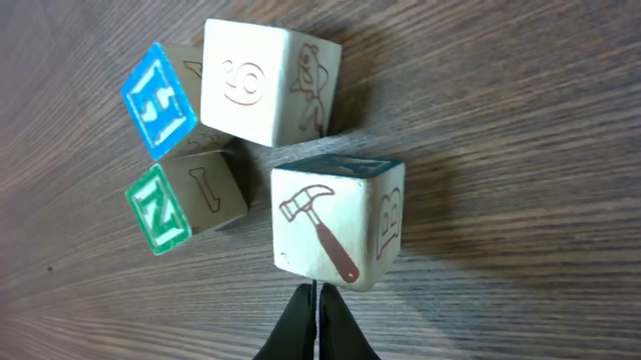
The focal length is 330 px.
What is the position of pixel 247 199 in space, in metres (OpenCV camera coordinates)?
(-0.029, 0.009, 0.138)

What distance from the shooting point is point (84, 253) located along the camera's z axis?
237mm

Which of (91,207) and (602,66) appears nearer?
(602,66)

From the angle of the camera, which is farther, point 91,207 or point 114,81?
point 91,207

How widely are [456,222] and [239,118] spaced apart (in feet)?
0.229

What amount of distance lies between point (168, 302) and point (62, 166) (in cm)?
12.6

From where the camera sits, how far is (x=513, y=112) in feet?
0.272

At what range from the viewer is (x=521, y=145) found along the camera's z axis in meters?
0.084

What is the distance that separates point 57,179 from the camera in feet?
0.763

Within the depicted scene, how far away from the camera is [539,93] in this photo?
7.9cm

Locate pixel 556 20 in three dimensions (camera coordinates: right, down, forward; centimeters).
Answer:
(5.6, -3.7, 7.5)

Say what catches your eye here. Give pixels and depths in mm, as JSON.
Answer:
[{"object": "cream hammer cube", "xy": [326, 226], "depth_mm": 83}, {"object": "blue-faced cube", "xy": [158, 100], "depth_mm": 107}]

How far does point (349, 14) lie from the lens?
99 mm

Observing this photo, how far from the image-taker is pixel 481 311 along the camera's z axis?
9.8cm

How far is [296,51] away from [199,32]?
71mm

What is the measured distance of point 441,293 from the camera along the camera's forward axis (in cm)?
10.3

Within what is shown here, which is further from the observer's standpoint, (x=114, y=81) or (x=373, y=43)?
(x=114, y=81)

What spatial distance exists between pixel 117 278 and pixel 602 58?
26.4 centimetres
